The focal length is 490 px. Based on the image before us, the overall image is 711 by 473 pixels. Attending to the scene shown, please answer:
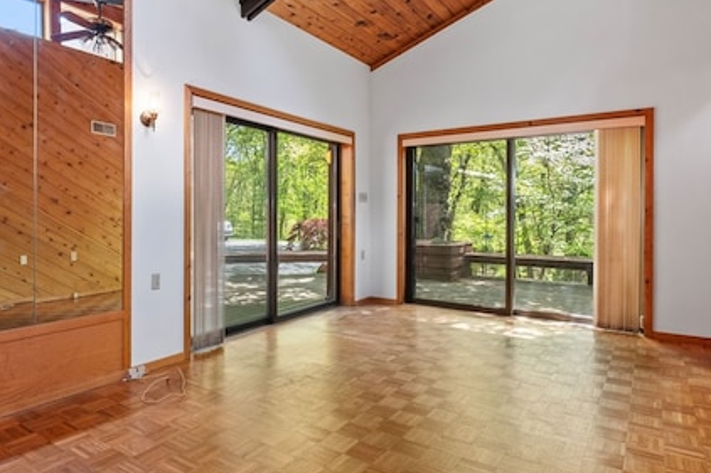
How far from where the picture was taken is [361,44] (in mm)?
6016

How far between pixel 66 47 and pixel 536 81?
15.3 ft

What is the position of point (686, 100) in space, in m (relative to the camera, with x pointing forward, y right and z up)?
(4.95, 3.12, 1.31)

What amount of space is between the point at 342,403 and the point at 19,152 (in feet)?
8.77

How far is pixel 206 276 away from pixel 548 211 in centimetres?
384

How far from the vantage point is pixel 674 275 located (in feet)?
16.6

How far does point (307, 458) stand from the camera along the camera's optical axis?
2.47m

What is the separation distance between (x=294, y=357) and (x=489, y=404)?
1.63m

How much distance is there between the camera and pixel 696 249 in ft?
16.3

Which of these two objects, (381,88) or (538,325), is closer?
(538,325)

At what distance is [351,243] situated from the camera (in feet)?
20.9

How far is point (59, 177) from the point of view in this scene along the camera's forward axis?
126 inches

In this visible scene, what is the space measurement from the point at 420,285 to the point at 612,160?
2633 mm

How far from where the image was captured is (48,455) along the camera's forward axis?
2.39 m

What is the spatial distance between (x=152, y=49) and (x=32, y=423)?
8.93 feet

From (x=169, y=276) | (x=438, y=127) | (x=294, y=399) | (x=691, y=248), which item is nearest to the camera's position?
(x=294, y=399)

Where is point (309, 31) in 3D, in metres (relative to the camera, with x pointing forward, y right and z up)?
(5.41, -0.54, 2.33)

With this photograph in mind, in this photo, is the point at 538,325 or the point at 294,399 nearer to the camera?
the point at 294,399

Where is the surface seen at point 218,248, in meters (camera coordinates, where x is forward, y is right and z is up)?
(4.38, -1.28, -0.10)

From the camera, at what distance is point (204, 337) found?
13.8 ft

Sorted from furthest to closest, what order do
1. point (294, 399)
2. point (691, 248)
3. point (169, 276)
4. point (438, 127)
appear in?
point (438, 127) > point (691, 248) > point (169, 276) > point (294, 399)

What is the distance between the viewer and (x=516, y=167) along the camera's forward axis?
5840 millimetres
